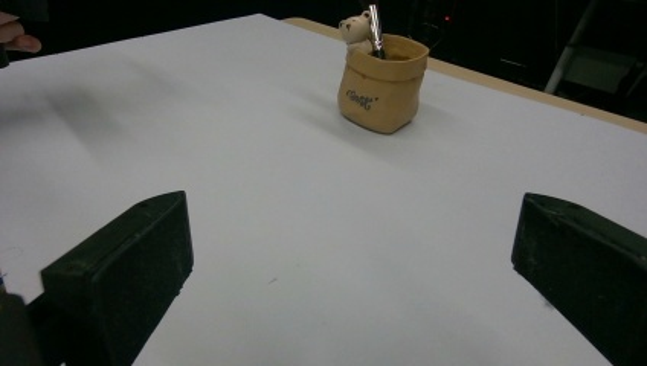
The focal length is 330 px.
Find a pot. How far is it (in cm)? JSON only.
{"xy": [380, 80], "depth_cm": 30.1}
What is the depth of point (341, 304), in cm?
19.3
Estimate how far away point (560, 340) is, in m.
0.178
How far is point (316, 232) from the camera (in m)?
0.236
